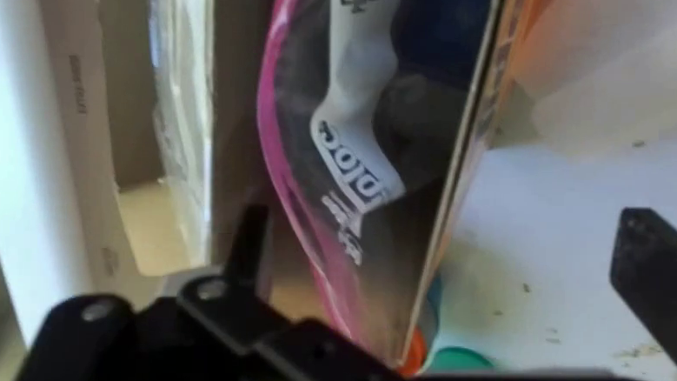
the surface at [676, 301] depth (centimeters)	13.5
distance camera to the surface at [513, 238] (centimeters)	49.4
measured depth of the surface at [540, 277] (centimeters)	50.4
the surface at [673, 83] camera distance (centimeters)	38.8
